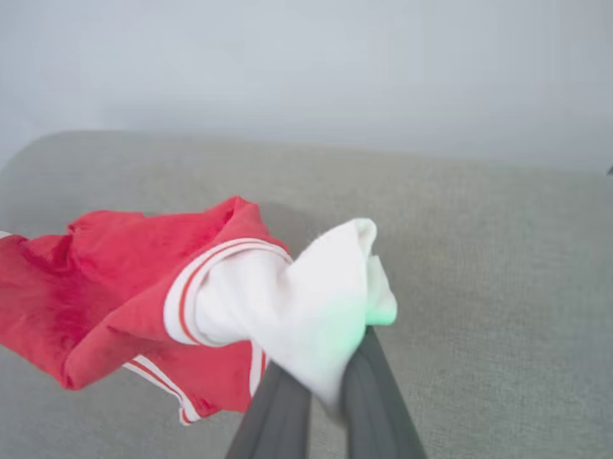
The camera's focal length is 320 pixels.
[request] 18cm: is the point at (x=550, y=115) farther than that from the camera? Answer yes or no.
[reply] Yes
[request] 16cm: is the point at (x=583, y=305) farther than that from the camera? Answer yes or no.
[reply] Yes
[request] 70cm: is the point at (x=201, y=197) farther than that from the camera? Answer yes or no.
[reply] No
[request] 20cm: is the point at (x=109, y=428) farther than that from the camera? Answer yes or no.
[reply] Yes
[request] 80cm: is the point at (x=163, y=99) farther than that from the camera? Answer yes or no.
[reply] No
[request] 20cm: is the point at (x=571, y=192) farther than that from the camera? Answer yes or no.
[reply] Yes
